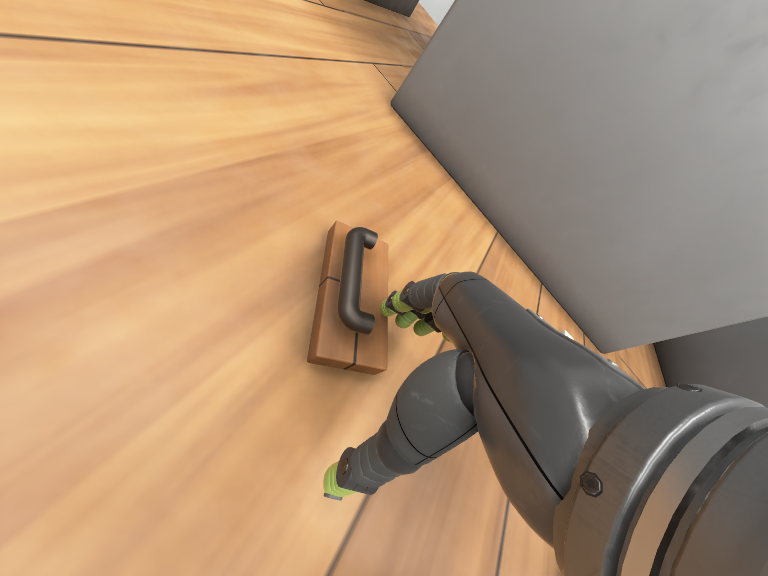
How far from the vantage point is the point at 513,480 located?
69mm

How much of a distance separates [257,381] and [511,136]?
466 millimetres

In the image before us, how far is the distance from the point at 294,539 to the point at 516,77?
1.769 feet

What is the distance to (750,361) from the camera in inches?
23.72

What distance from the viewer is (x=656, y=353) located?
0.766m

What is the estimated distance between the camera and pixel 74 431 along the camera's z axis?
12.8 cm

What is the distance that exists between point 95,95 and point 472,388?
0.314m

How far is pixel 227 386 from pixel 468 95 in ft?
1.589

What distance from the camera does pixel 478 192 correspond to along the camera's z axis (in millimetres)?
484

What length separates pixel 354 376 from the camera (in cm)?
22.0

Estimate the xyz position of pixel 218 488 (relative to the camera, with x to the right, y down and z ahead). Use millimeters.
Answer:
(-88, 107, 147)

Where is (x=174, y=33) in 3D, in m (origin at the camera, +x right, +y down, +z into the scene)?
(-0.204, -0.248, 0.269)

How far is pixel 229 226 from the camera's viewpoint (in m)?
0.215

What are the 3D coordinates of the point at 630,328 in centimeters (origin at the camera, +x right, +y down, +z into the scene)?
(43.2, 7.1, 48.3)

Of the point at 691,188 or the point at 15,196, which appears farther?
the point at 691,188

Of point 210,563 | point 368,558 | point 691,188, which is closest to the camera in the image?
point 210,563

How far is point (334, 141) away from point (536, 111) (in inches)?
11.34

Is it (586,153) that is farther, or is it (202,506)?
(586,153)

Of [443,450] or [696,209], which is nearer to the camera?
[443,450]

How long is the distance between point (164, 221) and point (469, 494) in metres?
0.316

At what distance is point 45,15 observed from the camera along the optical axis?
0.205 meters

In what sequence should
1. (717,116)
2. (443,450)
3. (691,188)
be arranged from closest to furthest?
(443,450) → (717,116) → (691,188)

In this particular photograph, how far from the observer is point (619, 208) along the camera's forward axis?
1.318ft
